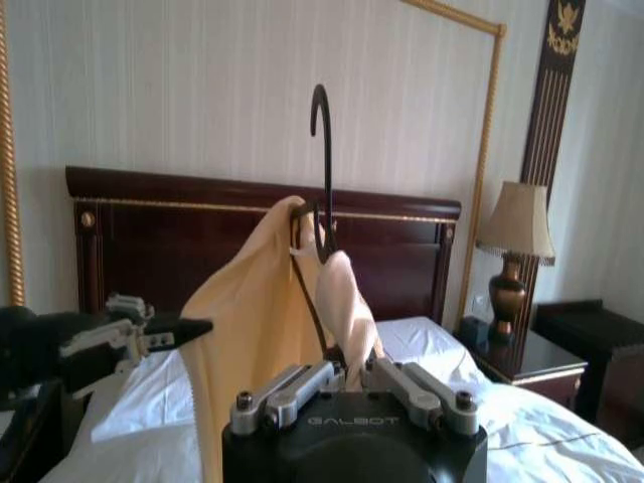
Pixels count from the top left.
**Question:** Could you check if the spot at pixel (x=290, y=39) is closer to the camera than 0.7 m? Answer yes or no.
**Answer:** No

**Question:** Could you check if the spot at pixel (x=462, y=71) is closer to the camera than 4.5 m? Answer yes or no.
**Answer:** Yes

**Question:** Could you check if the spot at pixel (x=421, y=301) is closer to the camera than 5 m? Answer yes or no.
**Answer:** Yes

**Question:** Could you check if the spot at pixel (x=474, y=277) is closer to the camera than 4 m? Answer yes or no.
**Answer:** Yes

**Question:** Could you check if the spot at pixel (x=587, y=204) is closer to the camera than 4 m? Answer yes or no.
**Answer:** Yes

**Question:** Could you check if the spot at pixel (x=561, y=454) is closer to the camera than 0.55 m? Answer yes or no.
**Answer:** No

